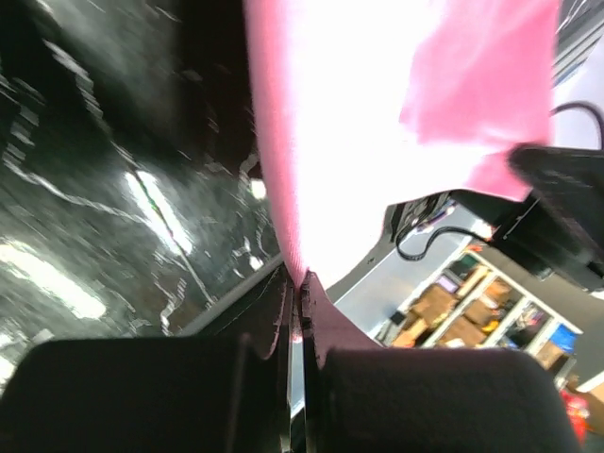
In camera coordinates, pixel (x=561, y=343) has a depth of three hundred twenty-four centimetres.
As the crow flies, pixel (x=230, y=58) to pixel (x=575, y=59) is fifty-three centimetres.
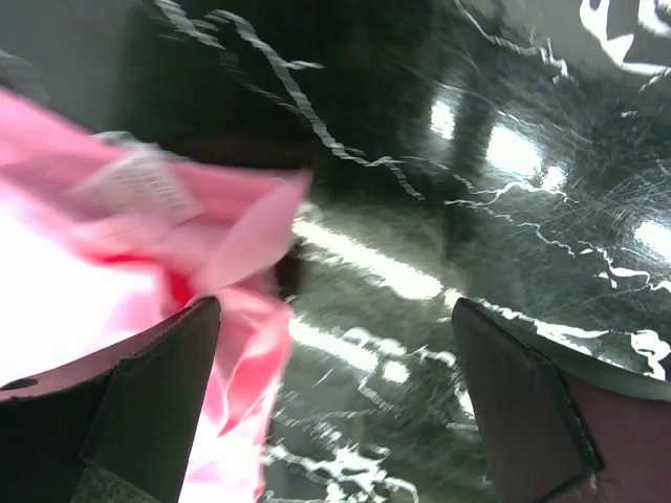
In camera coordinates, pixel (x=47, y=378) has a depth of eight centimetres.
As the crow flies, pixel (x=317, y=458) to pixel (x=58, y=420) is twenty centimetres.
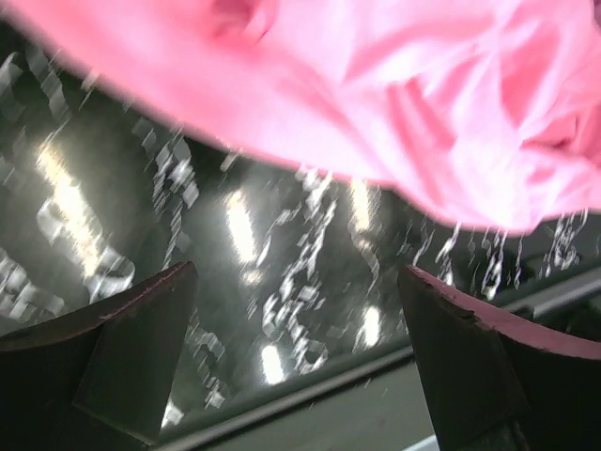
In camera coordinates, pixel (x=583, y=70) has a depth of twenty-nine centimetres.
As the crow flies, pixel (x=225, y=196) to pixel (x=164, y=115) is six centimetres.
